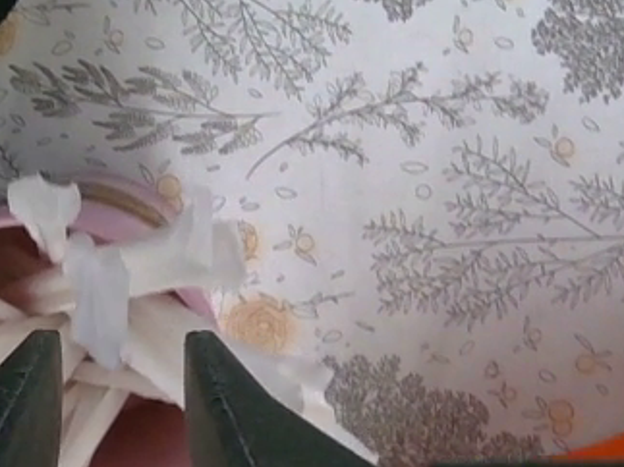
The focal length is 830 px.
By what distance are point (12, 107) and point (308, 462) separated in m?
0.294

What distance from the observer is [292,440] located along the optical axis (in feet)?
0.305

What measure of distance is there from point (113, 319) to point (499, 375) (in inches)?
10.40

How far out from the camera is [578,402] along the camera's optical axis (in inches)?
15.83

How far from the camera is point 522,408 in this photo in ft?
1.307

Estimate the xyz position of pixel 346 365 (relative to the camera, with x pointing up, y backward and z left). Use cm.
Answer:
(-5.9, -38.2, -1.3)

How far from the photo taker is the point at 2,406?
0.320 feet

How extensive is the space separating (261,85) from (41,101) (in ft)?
0.310

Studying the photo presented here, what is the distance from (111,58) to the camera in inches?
13.53

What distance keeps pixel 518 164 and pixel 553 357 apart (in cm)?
8.8

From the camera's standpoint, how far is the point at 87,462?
23.4 centimetres

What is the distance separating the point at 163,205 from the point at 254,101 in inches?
2.33

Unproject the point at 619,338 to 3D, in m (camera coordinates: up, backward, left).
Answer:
(-0.046, -0.400, -0.131)

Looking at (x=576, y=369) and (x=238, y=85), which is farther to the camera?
(x=576, y=369)

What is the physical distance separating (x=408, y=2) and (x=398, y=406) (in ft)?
0.578

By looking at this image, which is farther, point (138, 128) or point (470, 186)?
point (470, 186)

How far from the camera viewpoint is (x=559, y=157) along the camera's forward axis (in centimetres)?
38.3

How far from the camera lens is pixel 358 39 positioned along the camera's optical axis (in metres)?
0.361

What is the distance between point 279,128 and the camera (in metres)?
0.361

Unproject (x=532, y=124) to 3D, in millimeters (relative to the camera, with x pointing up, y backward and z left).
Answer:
(47, -379, -90)
